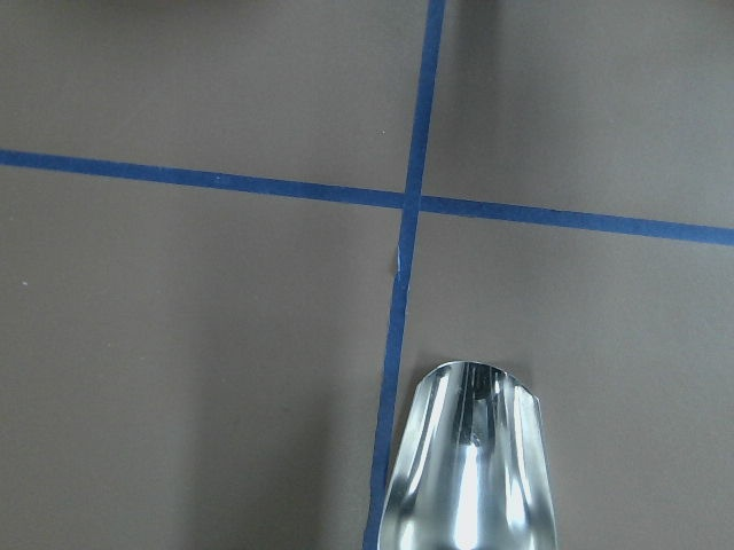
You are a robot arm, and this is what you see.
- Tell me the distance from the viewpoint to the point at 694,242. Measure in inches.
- Around 12.7 inches.
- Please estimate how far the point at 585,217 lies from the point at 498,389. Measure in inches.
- About 4.6 inches apart.
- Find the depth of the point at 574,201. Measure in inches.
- 12.8 inches.
